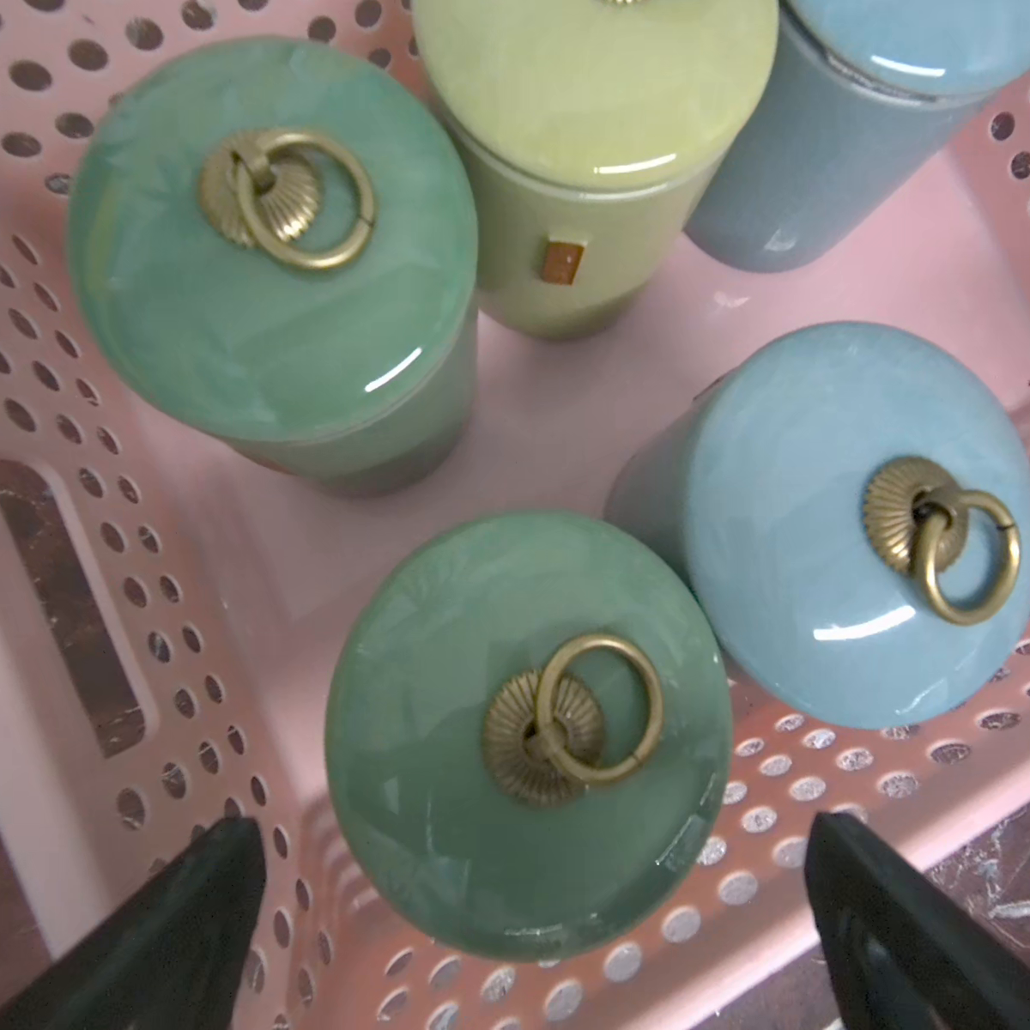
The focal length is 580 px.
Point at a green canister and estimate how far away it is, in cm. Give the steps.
Location: (274, 227)
Edge pixels: (69, 263), (473, 266)
Apparent span = √((473 − 69)² + (266 − 263)²) = 404 px
Real span ≈ 7.7 cm
Depth = focal length × real span ÷ apparent span = 580 × 7.7 ÷ 404 = 11.1 cm
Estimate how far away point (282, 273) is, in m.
0.106
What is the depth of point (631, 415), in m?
0.205
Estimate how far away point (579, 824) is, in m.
0.101
